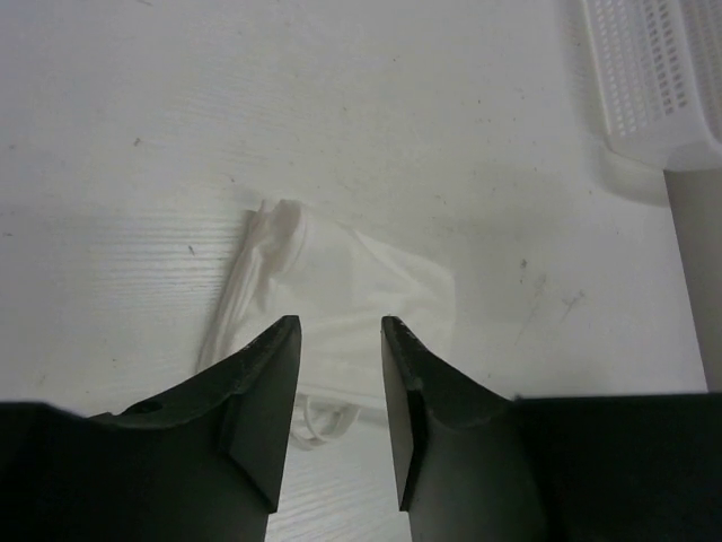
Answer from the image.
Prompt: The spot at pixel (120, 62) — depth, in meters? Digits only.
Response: 0.240

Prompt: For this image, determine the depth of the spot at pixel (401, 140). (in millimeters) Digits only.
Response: 349

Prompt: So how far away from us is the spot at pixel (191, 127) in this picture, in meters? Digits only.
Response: 0.256

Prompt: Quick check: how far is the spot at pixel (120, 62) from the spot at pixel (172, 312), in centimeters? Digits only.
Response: 14.0

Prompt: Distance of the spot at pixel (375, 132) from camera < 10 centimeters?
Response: nope

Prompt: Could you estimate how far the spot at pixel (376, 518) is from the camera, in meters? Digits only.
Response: 0.282

